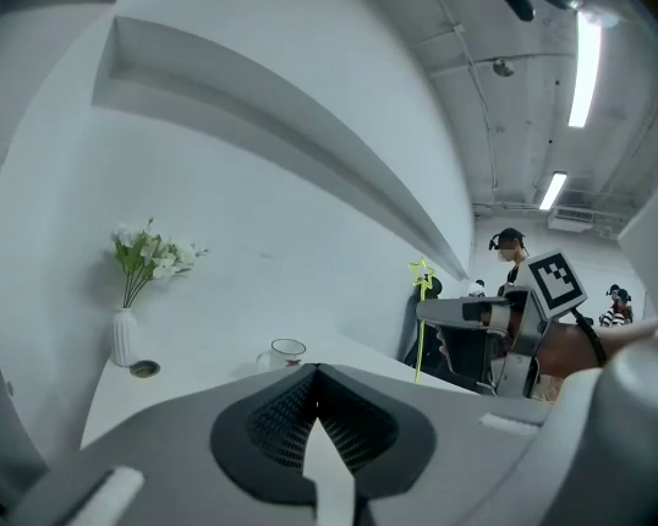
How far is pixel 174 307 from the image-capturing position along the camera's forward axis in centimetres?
35.4

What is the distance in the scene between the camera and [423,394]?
6.8 centimetres

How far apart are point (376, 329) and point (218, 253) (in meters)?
0.944

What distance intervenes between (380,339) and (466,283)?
365.3 cm

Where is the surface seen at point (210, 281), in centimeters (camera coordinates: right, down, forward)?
(-30.5, 4.7, 42.1)

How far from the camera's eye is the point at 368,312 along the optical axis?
970mm

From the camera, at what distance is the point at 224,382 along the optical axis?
306 mm

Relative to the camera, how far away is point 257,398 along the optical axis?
0.208 feet

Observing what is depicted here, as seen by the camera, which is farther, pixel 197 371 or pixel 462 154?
pixel 462 154

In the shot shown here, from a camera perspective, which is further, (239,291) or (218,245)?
(239,291)

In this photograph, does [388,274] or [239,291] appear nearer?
[239,291]

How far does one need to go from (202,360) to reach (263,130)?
668mm

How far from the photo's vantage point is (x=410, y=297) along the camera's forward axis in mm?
1405

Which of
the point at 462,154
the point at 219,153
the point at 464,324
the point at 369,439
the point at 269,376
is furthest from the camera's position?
the point at 462,154

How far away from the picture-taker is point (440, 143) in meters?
1.376

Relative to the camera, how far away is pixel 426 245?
5.162 ft

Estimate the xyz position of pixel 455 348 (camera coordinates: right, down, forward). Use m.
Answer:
(0.158, 0.102, 0.192)

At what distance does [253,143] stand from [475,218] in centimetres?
514.6

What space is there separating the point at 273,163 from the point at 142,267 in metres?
0.454

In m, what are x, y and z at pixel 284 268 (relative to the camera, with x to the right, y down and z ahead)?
(-0.144, 0.017, 0.582)

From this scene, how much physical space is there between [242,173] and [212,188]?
0.328 ft

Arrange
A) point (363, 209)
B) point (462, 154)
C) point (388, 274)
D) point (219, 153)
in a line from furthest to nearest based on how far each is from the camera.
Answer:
1. point (462, 154)
2. point (388, 274)
3. point (363, 209)
4. point (219, 153)

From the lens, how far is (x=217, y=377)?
313 millimetres
